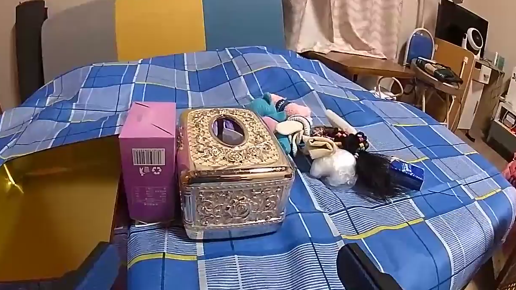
With x set to the pink yarn skein at pixel (x=292, y=108)'s center column, would img[:, :x] contain the blue tissue pack at pixel (x=410, y=175)'s center?
Answer: no
Which direction, right or left from the camera's perspective, does the blue tissue pack at pixel (x=410, y=175) travel if someone pushes it directly away from the pink yarn skein at pixel (x=292, y=108)?
Answer: right
Leaving out the nearer of the blue tissue pack at pixel (x=410, y=175) and the pink yarn skein at pixel (x=292, y=108) to the camera, is the blue tissue pack at pixel (x=410, y=175) the one left?
Answer: no
Using a heat-style depth colormap where near is light and far is dark, would the blue tissue pack at pixel (x=410, y=175) or the pink yarn skein at pixel (x=292, y=108) be the darker patch? Answer the blue tissue pack at pixel (x=410, y=175) or the pink yarn skein at pixel (x=292, y=108).
Answer: the pink yarn skein
